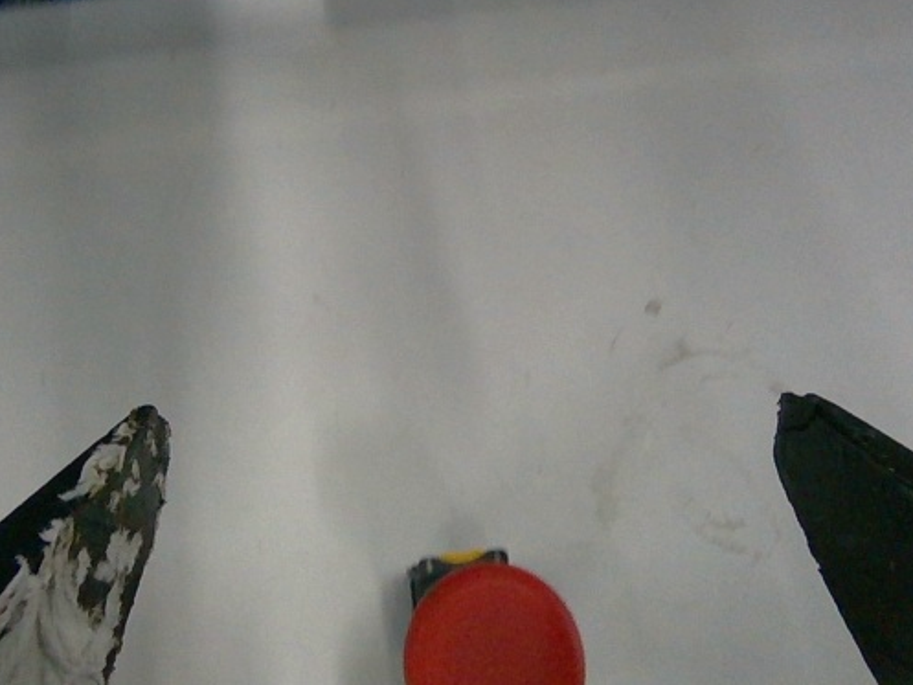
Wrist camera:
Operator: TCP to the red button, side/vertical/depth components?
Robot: right by 0.3 inches, down by 2.8 inches and forward by 0.6 inches
